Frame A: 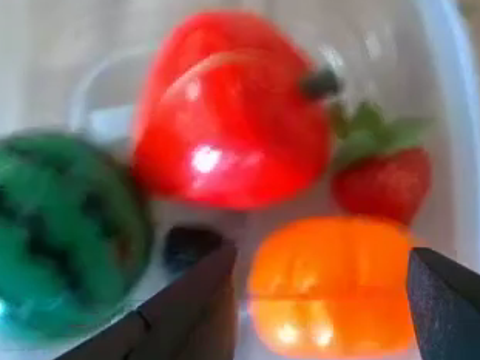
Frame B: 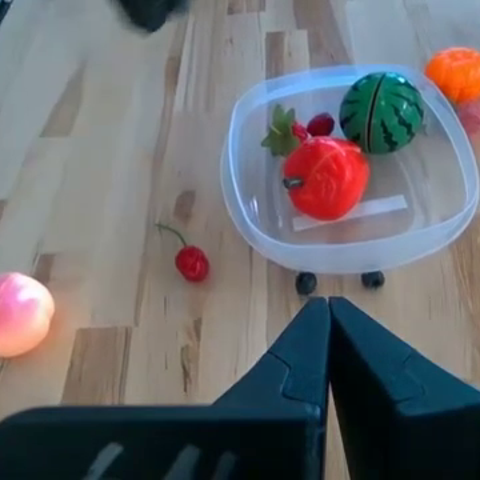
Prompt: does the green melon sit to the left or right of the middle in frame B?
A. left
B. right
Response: B. right

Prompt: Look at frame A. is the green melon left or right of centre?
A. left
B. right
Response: A. left

